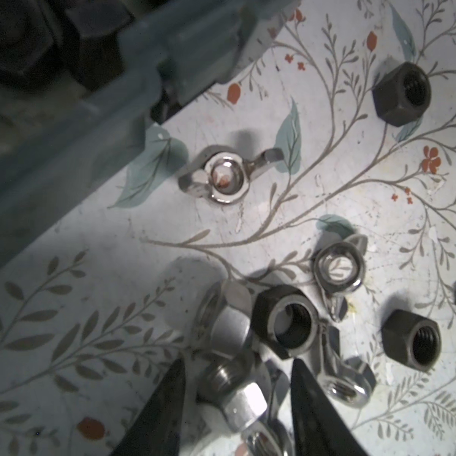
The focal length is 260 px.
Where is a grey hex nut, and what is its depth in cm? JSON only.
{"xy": [402, 92], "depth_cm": 11.8}
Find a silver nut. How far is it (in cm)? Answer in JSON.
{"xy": [230, 395], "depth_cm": 7.9}
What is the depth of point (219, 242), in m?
0.103
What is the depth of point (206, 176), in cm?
8.2
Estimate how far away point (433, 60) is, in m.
0.145
